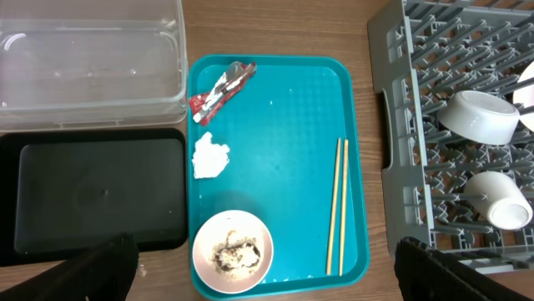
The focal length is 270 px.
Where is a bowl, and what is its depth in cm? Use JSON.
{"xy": [236, 221], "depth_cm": 43.2}
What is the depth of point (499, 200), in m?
0.422
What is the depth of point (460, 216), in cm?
50.5
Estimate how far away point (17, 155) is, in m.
0.419
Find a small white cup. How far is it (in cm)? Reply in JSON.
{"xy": [505, 208], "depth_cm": 41.9}
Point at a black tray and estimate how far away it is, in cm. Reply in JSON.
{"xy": [93, 183], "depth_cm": 43.1}
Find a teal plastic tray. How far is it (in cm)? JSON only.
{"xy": [280, 124], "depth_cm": 49.7}
